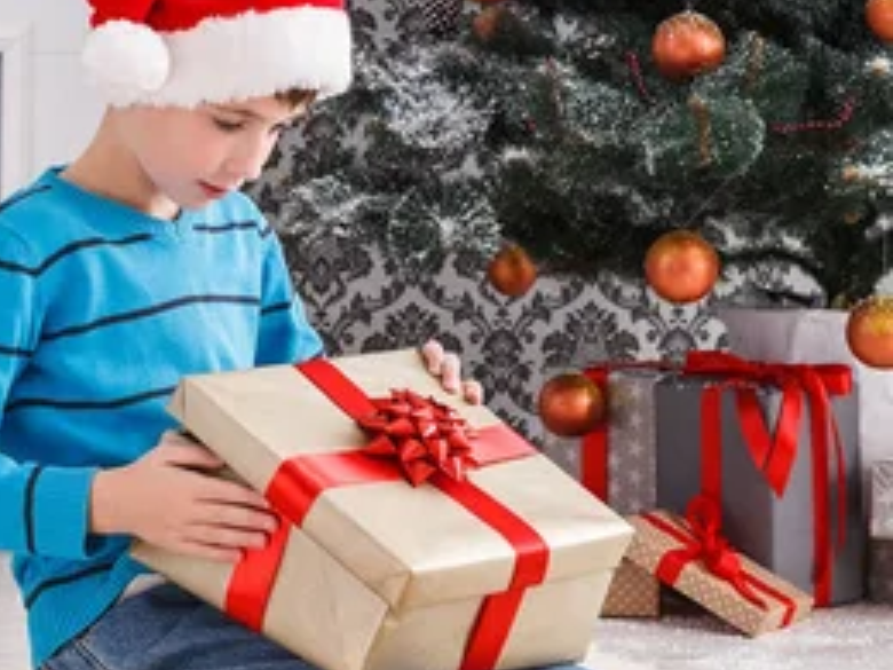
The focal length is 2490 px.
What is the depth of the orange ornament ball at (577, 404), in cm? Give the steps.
Edges: (537, 404), (608, 404)
Physical size ≈ 10.6 cm
Apparent size = 608 − 537 = 71 px
Depth = focal length × physical size ÷ apparent size = 2490 × 10.6 ÷ 71 = 371.7 cm
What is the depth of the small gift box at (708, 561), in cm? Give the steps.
Edges: (643, 512), (777, 631)
Physical size ≈ 24.4 cm
Apparent size = √((777 − 643)² + (631 − 512)²) = 179 px
Depth = focal length × physical size ÷ apparent size = 2490 × 24.4 ÷ 179 = 339.4 cm
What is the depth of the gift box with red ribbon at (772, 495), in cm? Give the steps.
Edges: (822, 363), (820, 607)
Physical size ≈ 35.0 cm
Apparent size = √((822 − 820)² + (607 − 363)²) = 244 px
Depth = focal length × physical size ÷ apparent size = 2490 × 35.0 ÷ 244 = 357.2 cm
